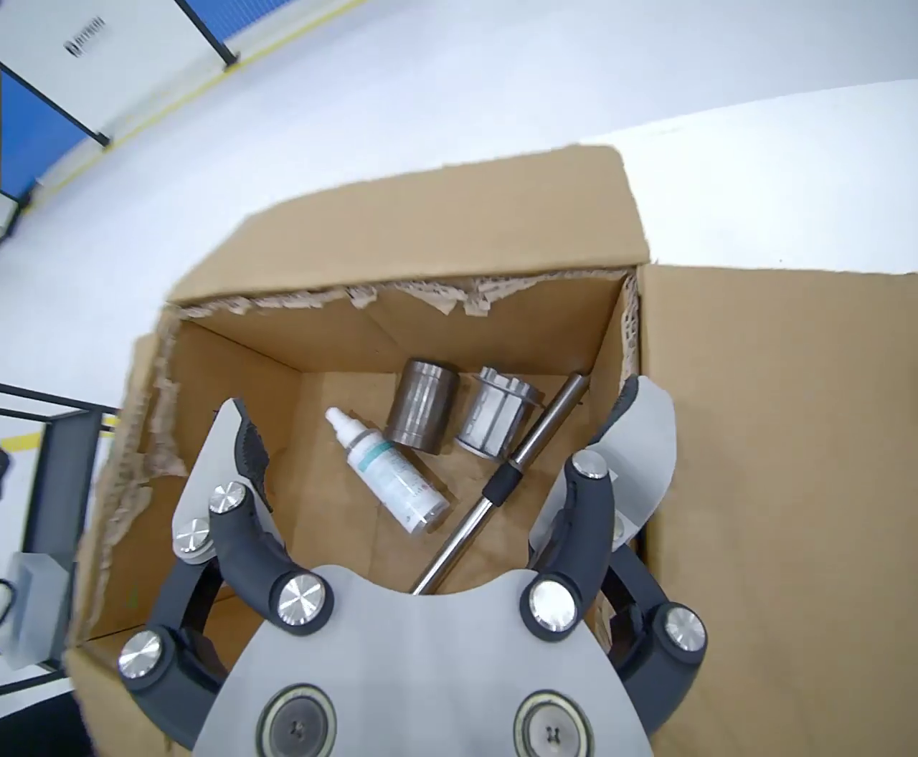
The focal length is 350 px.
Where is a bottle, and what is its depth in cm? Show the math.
Pixel: (391, 472)
Edge pixels: (365, 483), (399, 452)
Span in the image = sqrt((399 - 365)^2 + (483 - 452)^2) = 46 px
Physical span ≈ 3.7 cm
Distance = focal length * physical span / span in the image = 350 * 3.7 / 46 = 28.2 cm
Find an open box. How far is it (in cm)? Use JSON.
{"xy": [403, 214], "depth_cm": 20.3}
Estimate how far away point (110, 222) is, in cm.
206.6
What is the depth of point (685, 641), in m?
0.064
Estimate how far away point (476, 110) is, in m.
1.327
